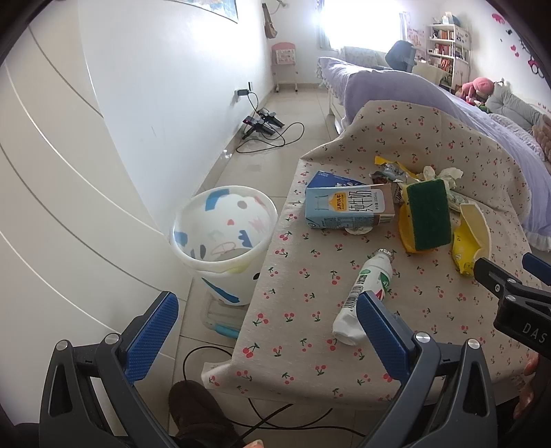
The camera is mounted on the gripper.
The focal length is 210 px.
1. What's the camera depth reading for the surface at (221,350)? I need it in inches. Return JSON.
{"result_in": 19.8}
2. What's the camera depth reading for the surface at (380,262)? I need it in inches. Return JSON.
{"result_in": 8.7}
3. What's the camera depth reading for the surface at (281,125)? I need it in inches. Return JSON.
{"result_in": 58.0}
